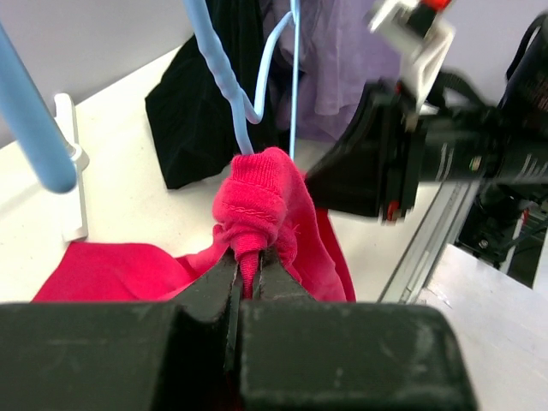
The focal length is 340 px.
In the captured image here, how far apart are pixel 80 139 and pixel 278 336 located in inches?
28.51

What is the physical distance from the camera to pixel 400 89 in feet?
0.770

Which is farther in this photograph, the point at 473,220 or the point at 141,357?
the point at 473,220

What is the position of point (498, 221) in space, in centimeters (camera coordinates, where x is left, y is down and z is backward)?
(-36.3, 2.0, -52.3)

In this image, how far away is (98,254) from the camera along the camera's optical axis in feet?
1.586

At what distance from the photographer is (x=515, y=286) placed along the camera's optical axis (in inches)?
18.63

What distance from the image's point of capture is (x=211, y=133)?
18.53 inches

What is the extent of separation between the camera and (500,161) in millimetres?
238

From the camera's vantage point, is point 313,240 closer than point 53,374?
No

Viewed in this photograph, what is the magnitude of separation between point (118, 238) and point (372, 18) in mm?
451

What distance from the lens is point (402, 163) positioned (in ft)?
0.803

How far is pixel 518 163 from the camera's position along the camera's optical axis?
0.236 meters

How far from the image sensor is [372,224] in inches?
20.96

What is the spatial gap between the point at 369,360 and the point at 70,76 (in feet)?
2.707

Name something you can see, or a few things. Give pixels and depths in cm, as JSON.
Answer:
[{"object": "t-shirt", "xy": [257, 205], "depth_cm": 11.9}]

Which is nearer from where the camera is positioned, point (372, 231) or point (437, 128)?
point (437, 128)

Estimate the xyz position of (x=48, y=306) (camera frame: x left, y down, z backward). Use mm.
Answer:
(23, 10, -34)

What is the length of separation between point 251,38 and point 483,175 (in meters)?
0.239
